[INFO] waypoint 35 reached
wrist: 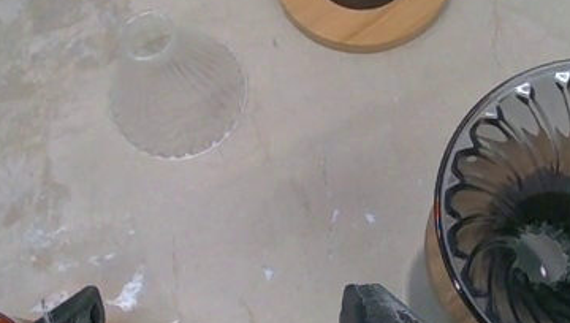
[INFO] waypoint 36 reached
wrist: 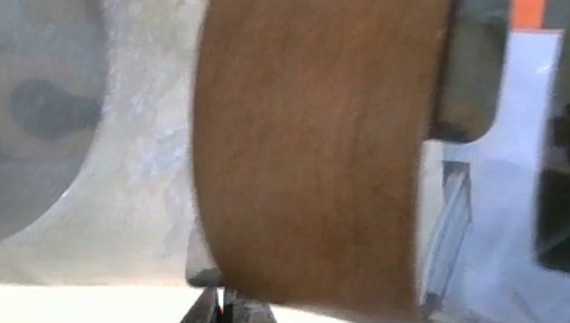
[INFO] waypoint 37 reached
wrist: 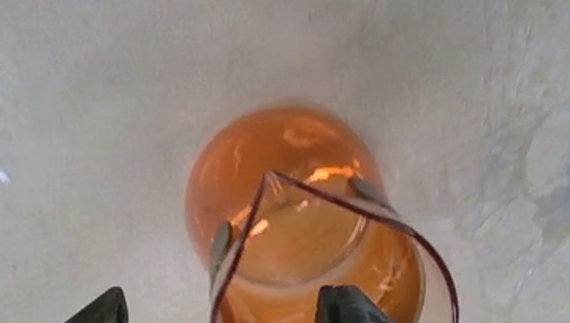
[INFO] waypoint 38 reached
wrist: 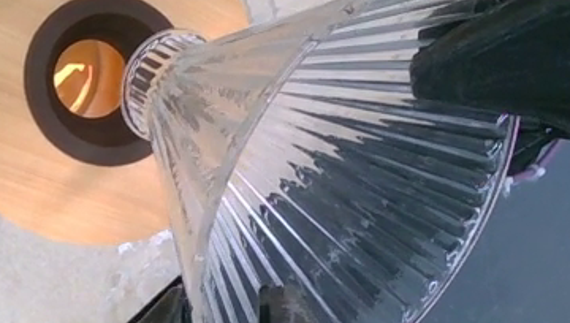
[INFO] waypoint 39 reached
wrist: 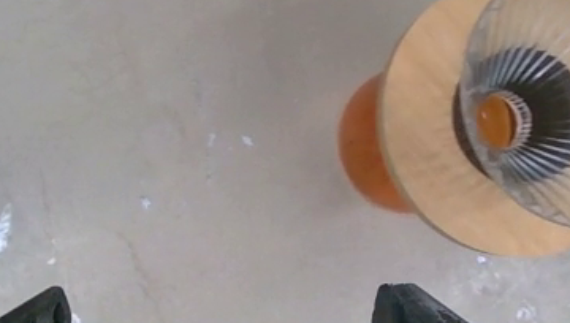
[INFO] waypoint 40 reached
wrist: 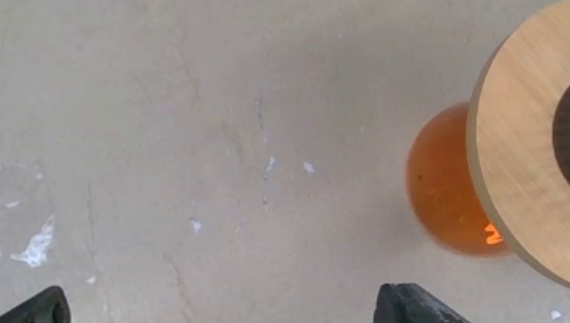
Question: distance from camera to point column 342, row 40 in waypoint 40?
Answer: 16 inches

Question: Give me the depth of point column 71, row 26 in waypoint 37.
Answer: 11 inches

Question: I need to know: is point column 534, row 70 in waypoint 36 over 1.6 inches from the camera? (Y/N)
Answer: Y

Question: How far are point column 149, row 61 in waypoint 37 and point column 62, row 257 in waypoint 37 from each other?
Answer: 4 inches

